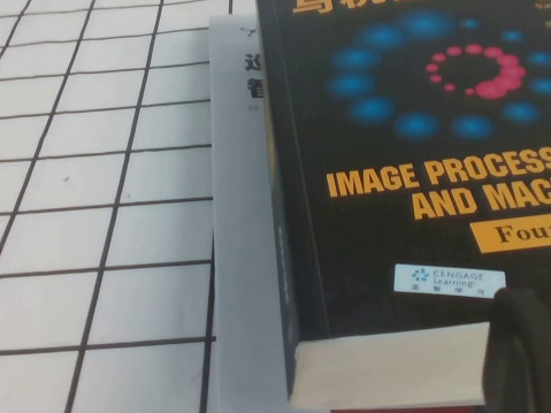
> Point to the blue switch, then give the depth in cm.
I can't spot any blue switch.
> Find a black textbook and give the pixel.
[454, 136]
